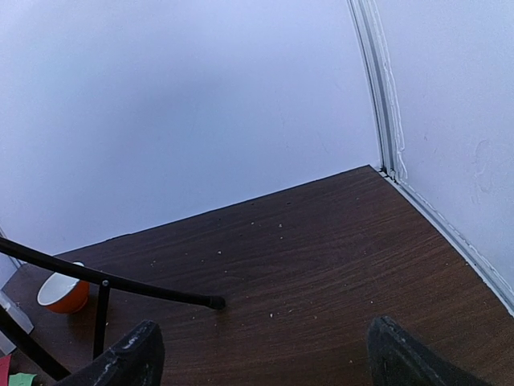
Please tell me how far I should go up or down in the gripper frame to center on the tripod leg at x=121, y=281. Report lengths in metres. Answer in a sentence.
It's 0.088 m down in the gripper's frame.
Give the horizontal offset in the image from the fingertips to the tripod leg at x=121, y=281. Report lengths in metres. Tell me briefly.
Something like 0.139 m to the left.
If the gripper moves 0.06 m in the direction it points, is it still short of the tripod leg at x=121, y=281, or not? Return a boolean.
True
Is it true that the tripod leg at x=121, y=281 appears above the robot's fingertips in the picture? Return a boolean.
True.
